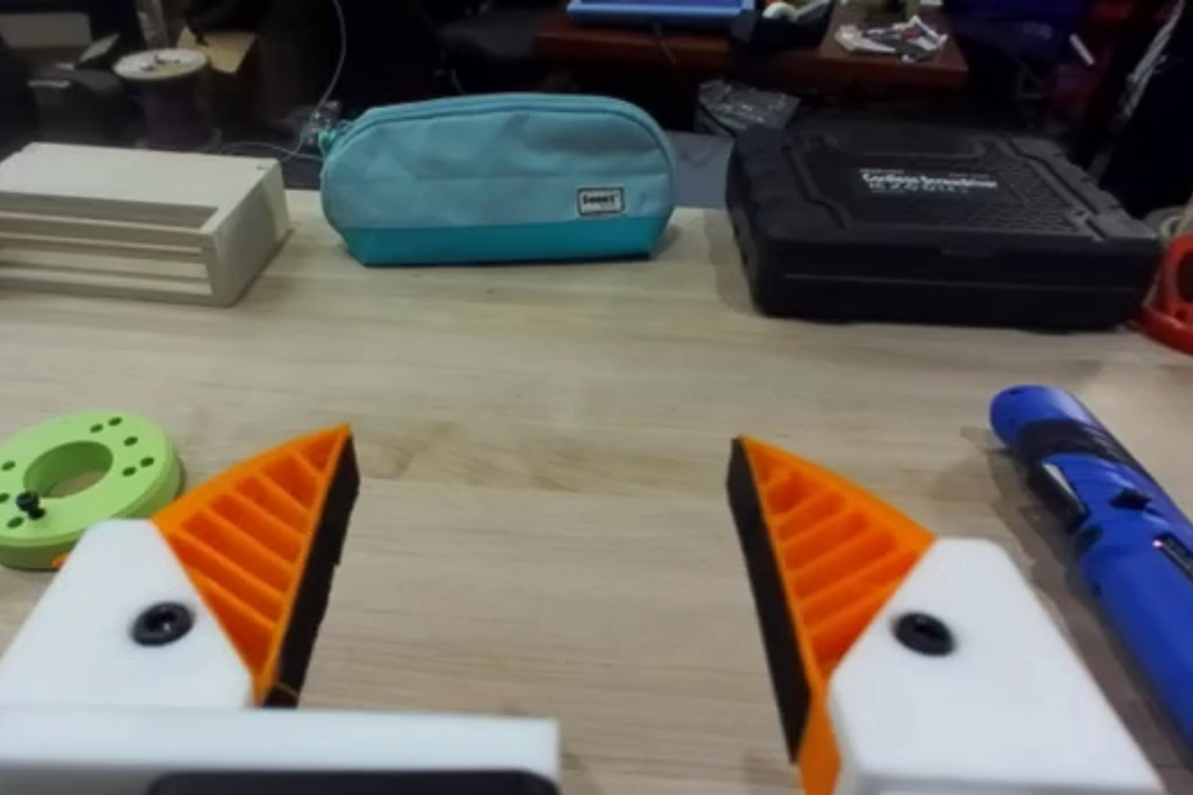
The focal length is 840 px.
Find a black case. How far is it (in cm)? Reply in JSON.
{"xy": [935, 207], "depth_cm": 50.4}
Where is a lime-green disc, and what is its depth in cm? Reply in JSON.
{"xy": [65, 482], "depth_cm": 39.9}
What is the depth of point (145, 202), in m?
0.524
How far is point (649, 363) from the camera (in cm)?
48.4
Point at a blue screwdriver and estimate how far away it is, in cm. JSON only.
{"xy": [1130, 539], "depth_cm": 33.1}
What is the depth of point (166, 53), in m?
2.946
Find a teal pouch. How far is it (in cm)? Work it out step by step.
Pixel: (500, 172)
Edges: (319, 185), (673, 172)
Span in the image = √((673 - 319)² + (185 - 172)²) = 354 px
True span ≈ 23.6 cm
Distance = focal length · true span / span in the image = 840 · 23.6 / 354 = 56.0 cm
